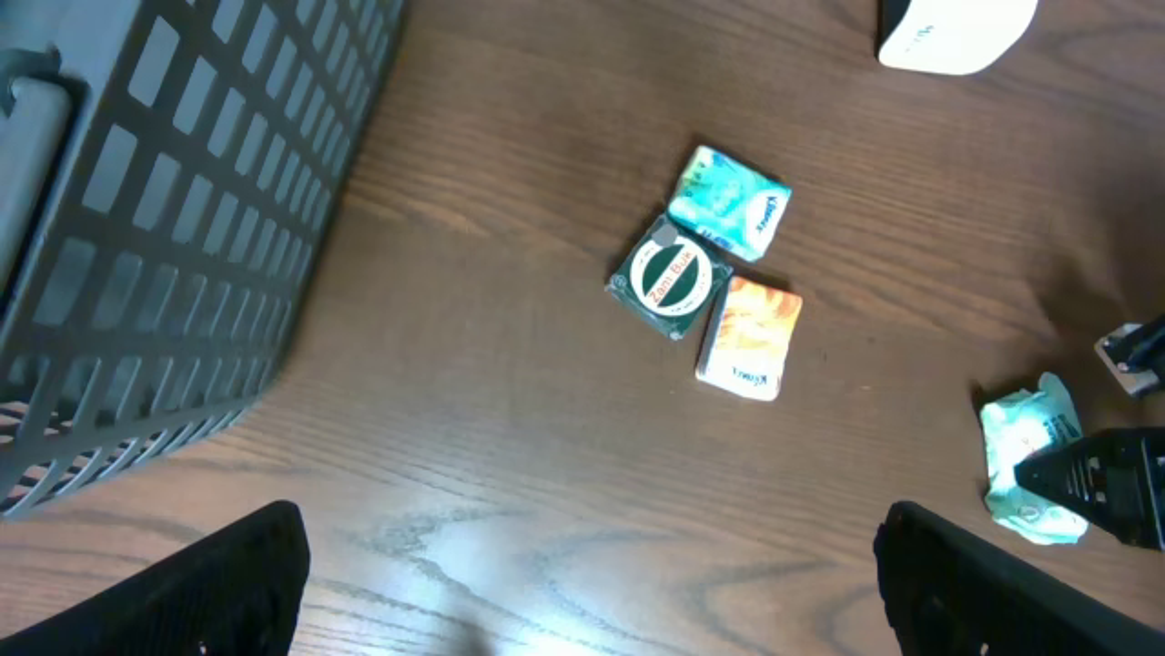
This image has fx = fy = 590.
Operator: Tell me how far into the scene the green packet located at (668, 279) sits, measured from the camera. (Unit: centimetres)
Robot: 40.0 centimetres.
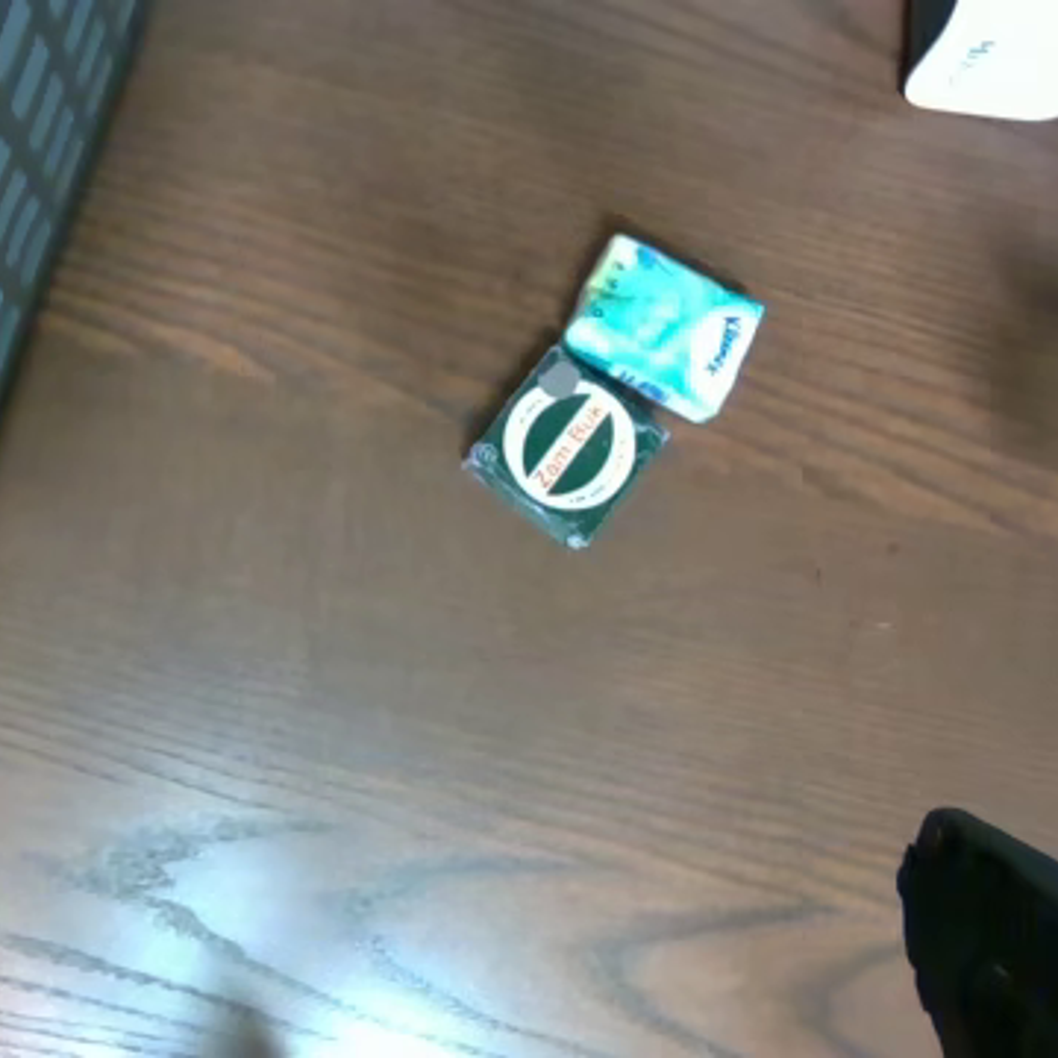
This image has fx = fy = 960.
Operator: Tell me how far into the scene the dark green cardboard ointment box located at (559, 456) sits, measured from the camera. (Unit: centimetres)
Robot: 40.0 centimetres.
